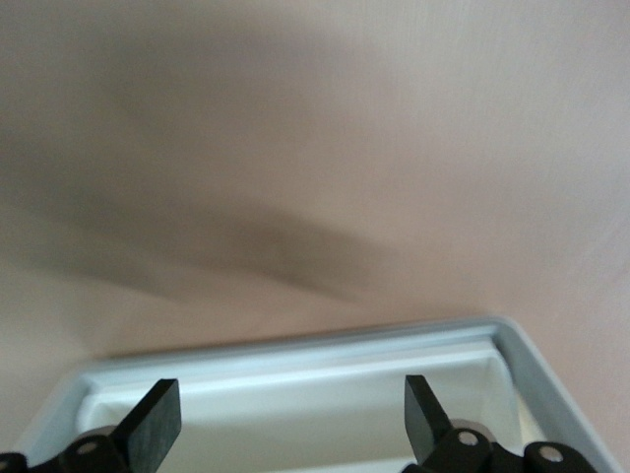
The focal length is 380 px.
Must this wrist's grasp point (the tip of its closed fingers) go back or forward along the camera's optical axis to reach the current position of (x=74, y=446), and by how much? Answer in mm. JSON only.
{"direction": "back", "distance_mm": 62}

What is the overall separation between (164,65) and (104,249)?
4.29 inches

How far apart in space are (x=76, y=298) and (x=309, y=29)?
204 mm

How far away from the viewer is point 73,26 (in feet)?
0.51

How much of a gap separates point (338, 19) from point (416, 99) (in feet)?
0.16

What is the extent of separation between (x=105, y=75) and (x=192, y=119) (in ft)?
0.13

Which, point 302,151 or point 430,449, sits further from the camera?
point 302,151

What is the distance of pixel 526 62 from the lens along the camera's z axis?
6.55 inches

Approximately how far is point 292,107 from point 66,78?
100mm

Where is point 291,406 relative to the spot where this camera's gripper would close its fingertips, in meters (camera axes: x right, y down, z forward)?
(-0.006, 0.042, 0.075)

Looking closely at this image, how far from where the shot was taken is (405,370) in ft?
0.76

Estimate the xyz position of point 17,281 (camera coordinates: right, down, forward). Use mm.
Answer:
(-178, 24, 224)

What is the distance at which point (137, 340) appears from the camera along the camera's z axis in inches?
9.93

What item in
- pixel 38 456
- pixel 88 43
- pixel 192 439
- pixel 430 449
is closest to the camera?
pixel 430 449

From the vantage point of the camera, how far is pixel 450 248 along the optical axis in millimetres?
219

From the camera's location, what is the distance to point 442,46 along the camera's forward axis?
162 millimetres

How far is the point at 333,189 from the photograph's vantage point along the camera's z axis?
0.647 feet

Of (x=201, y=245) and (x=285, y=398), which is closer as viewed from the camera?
(x=201, y=245)

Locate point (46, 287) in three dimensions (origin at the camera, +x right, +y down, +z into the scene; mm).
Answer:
(-163, 28, 226)

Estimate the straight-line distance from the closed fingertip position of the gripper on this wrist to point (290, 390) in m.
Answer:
0.08

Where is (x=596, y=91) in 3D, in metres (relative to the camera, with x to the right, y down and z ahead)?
(0.128, -0.069, 0.174)

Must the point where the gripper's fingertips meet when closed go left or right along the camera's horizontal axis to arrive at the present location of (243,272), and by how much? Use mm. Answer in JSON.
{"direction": "left", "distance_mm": 33}

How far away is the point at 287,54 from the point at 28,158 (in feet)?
0.45

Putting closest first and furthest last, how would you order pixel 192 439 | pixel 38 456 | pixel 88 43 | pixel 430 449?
pixel 430 449
pixel 88 43
pixel 38 456
pixel 192 439

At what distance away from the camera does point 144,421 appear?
0.12m

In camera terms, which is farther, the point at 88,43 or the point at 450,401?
the point at 450,401

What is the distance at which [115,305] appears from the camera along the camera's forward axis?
0.24m
